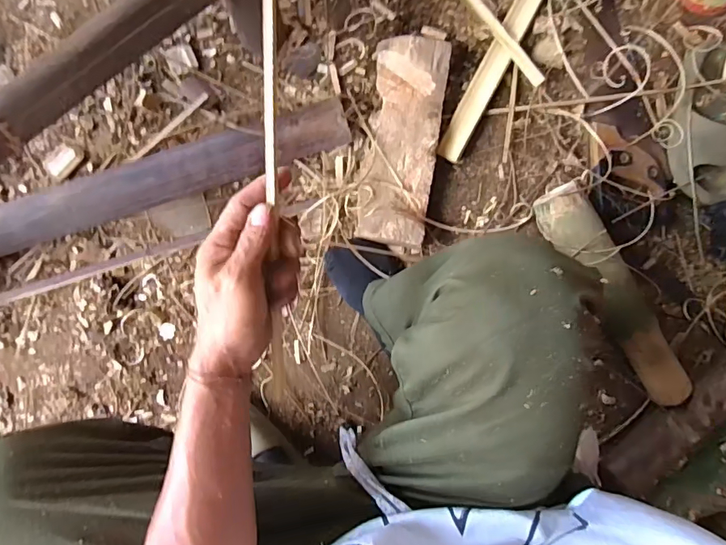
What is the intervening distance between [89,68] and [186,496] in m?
0.47

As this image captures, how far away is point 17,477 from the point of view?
378mm

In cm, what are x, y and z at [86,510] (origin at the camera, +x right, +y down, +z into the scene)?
(-22.0, 19.0, 38.5)

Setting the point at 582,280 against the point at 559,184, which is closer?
the point at 582,280

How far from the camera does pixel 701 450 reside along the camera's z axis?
2.320ft

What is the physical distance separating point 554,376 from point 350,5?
674 millimetres

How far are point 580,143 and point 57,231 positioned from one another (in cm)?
78.6

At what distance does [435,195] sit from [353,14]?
0.29m

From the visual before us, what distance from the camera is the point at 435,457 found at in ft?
1.29

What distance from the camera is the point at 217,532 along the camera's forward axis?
34.8cm

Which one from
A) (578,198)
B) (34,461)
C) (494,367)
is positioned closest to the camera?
(494,367)

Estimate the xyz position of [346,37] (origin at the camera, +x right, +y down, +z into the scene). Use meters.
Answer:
(-0.023, -0.353, 0.745)

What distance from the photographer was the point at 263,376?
2.422 ft

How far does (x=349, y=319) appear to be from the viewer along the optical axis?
0.74 meters

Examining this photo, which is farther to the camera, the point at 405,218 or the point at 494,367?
the point at 405,218

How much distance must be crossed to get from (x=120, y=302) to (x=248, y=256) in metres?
0.48

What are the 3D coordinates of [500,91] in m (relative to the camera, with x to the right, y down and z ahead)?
(0.212, -0.277, 0.742)

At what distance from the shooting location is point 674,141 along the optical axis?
72.1 cm

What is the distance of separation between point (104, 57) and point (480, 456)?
0.57m

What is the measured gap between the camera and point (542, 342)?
11.08 inches

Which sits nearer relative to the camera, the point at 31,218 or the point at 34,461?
the point at 34,461

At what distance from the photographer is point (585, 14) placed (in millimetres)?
734

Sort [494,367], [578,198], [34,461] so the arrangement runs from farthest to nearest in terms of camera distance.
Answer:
[578,198] → [34,461] → [494,367]
